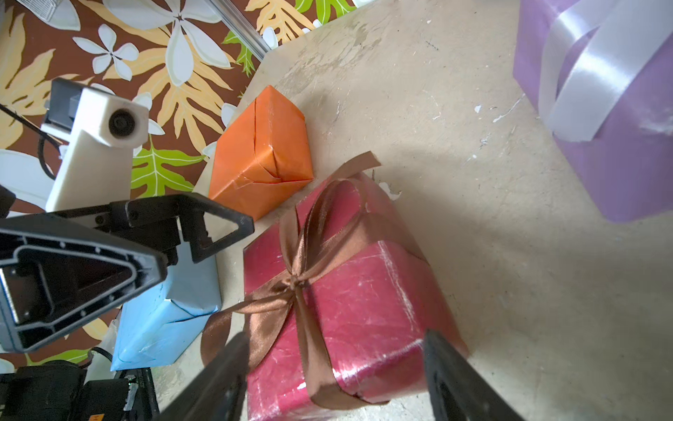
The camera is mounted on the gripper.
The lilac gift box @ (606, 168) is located 15.2 centimetres from the end effector's fingertips.
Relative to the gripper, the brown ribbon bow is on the left.
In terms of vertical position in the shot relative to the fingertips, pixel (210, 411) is further down.
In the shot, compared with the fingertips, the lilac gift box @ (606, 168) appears higher.
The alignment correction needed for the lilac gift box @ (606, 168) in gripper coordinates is 13.4 centimetres right and 5.3 centimetres up.
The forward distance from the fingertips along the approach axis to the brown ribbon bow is 7.1 centimetres.
